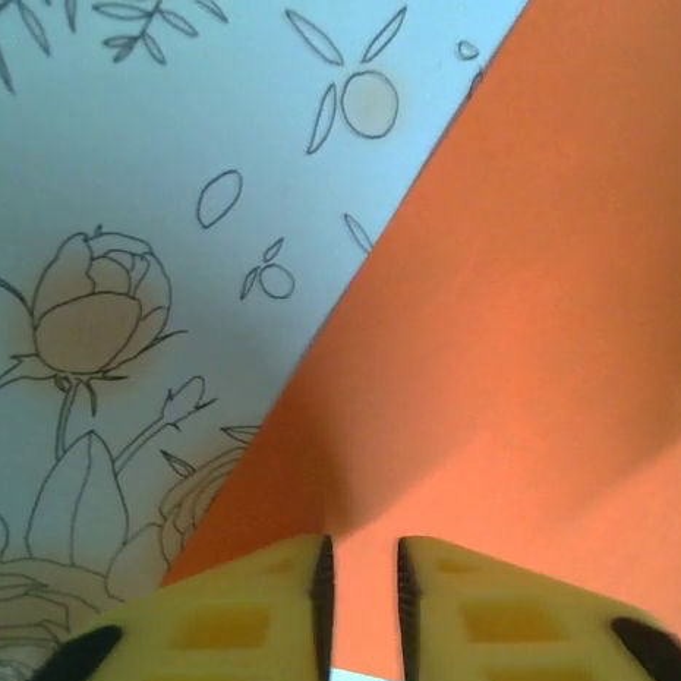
Query: Does reaching the paper at pixel 136,194 mean moving the hand left or right?
Result: Left, no doubt.
Query: State whether the orange sheet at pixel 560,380 appears left or right of the gripper.
Result: Should be right.
Query: What's the camera's distance to the paper at pixel 136,194? Answer in mm. A rough figure will do.
Result: It's roughly 70 mm from the lens.
Query: Project the fingertip-to-orange sheet vector onto the approach axis: how long is it? Answer in mm. A rough figure will do.
Result: About 32 mm, forward only.
